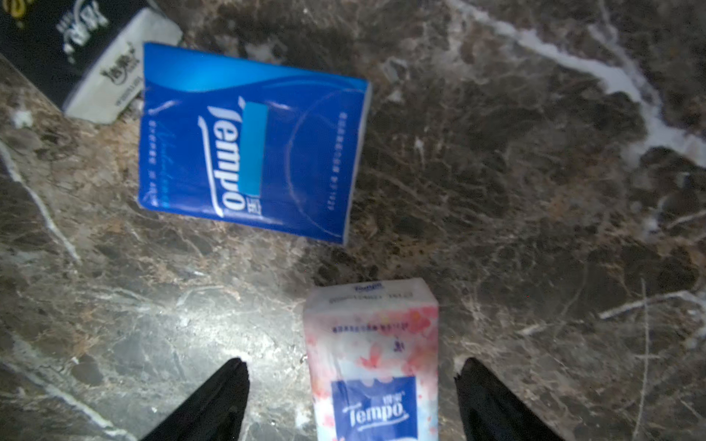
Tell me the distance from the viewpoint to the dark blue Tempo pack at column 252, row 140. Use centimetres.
Maybe 8.2 cm.
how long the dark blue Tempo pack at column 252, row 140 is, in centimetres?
My estimate is 7.2 cm.
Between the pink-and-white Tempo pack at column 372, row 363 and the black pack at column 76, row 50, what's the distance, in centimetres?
About 14.8 cm.
